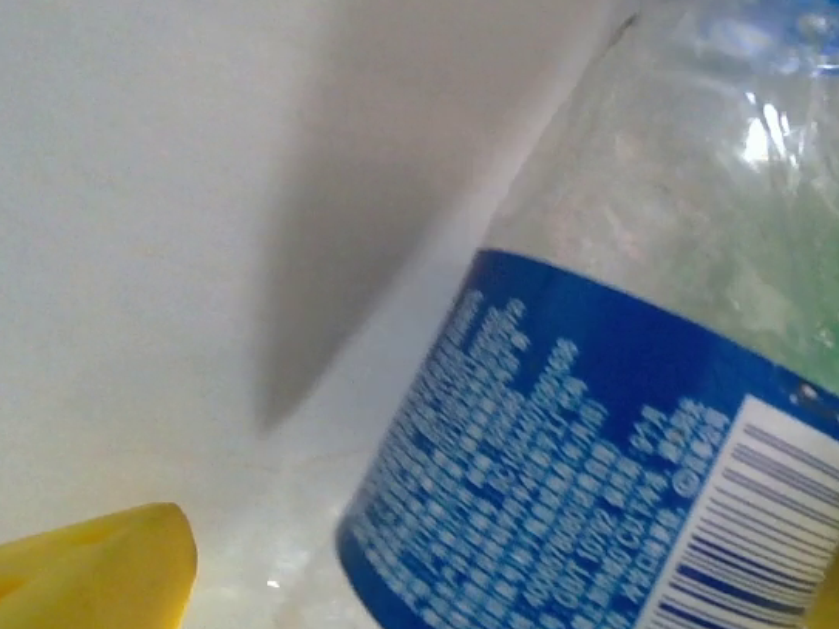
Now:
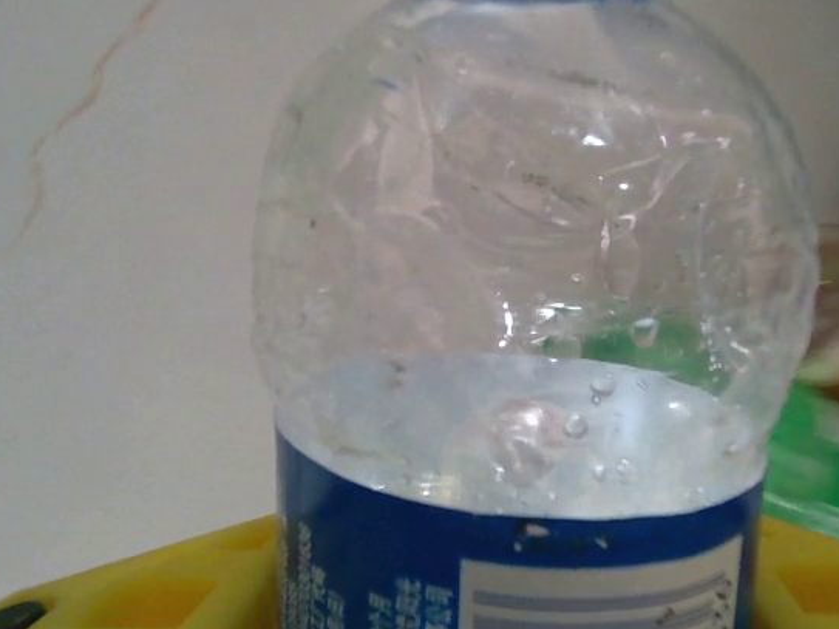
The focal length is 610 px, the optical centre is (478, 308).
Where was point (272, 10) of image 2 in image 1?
out of view
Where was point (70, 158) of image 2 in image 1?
out of view
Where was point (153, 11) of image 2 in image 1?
out of view
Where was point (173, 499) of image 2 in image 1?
[23, 393]
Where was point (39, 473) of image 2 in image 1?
out of view
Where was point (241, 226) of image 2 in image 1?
out of view
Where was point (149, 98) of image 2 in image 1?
out of view
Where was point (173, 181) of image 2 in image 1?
out of view
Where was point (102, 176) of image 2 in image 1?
out of view
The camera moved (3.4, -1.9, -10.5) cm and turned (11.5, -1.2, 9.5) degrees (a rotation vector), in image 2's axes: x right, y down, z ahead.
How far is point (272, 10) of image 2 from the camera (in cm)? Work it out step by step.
Match in image 1: out of view, so can't triangulate
Depth by eye ≈ 21.4 cm
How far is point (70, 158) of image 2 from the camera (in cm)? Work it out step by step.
Match in image 1: out of view, so can't triangulate
Depth by eye ≈ 19.6 cm
